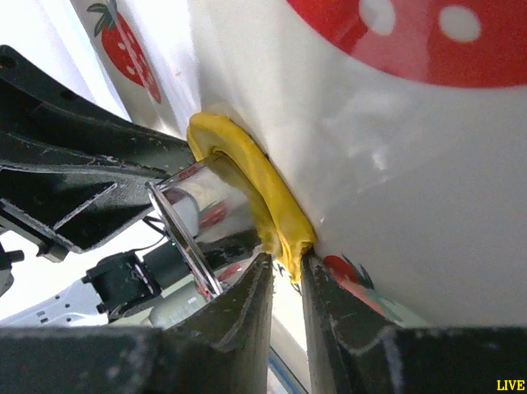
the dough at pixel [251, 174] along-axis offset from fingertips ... 0.8 in
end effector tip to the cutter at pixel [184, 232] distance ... 1.6 in
